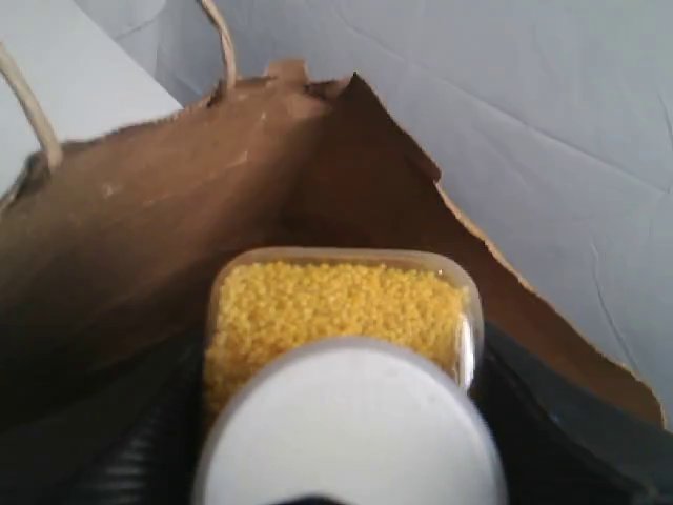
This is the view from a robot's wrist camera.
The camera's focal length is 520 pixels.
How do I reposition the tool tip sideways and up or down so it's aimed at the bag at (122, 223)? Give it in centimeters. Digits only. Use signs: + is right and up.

-8.2, +0.6

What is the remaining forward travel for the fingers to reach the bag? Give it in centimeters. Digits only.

8.9

